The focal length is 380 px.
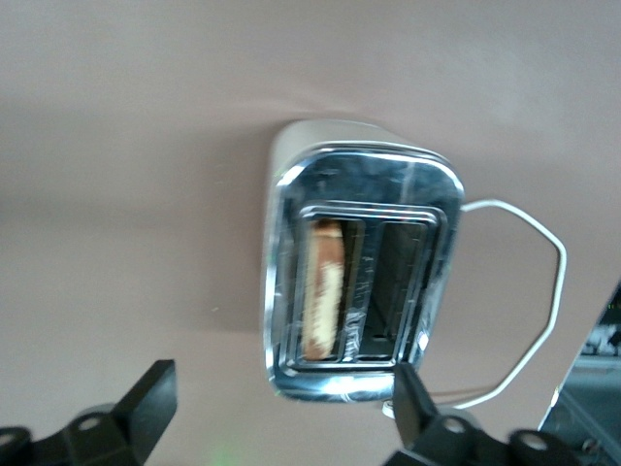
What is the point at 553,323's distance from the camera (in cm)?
59.8

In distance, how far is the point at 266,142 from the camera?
431 mm

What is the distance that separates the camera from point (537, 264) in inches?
21.63

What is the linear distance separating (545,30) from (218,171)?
40.9cm

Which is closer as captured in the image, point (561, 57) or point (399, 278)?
point (399, 278)

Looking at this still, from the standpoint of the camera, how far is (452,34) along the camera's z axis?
41.4 centimetres

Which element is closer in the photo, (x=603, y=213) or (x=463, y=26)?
(x=463, y=26)

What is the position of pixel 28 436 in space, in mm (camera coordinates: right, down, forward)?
(-85, 60, 111)

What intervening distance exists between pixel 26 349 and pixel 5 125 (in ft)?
0.95

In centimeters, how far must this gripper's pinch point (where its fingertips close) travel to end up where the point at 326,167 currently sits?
15.2

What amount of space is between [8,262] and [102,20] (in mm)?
298

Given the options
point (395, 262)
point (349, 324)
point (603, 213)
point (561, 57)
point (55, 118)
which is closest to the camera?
point (349, 324)

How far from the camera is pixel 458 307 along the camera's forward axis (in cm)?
56.1

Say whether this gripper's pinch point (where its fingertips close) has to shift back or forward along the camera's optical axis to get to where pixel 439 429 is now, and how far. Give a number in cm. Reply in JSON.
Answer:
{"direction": "back", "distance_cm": 6.1}

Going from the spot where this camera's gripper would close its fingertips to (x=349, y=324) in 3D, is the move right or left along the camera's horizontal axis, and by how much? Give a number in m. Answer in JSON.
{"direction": "right", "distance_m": 0.043}

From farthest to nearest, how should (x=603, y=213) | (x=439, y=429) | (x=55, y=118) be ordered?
1. (x=603, y=213)
2. (x=55, y=118)
3. (x=439, y=429)

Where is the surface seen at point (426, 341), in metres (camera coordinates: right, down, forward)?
(0.106, 0.100, 0.351)

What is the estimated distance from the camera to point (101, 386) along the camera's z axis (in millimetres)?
527

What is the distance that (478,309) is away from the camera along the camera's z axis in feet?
1.86

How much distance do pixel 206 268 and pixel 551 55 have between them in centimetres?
49.0

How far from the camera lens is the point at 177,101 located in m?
0.40

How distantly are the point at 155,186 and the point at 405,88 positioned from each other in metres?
0.31

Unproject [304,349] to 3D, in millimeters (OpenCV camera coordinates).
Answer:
(-8, 101, 332)

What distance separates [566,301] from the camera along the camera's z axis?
0.58 meters

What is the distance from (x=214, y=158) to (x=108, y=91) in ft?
0.41

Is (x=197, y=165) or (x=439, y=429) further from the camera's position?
(x=197, y=165)

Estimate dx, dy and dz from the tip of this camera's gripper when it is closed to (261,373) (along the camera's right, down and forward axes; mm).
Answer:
(-66, 147, 395)
